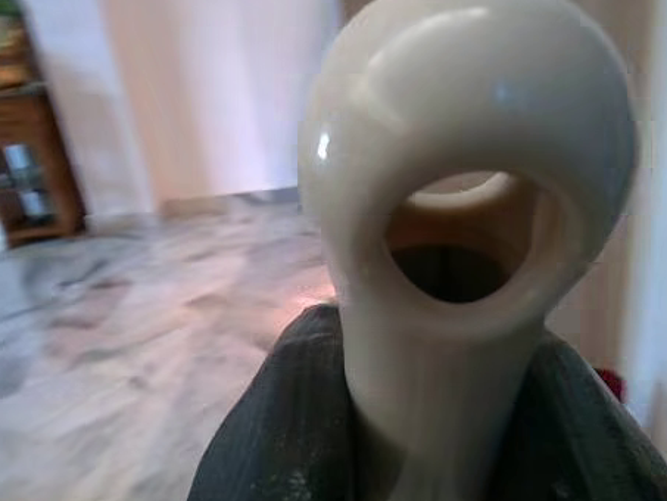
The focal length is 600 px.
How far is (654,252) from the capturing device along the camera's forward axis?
963 millimetres

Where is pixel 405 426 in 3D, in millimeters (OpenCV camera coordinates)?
(8, 20, 66)

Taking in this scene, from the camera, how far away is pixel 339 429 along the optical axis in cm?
6.4

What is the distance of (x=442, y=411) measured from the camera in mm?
64

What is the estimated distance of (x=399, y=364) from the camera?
0.062 meters

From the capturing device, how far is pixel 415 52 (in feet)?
0.252

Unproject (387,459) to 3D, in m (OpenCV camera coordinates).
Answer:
(0.006, 0.025, 0.069)

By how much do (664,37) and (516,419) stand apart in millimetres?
1004

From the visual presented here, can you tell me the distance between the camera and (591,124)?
0.256 ft

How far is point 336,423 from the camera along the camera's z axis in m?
0.065

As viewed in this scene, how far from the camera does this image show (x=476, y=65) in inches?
2.95

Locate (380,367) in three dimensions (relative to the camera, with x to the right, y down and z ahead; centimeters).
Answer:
(0.5, 1.2, 6.3)

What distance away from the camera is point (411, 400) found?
63 millimetres
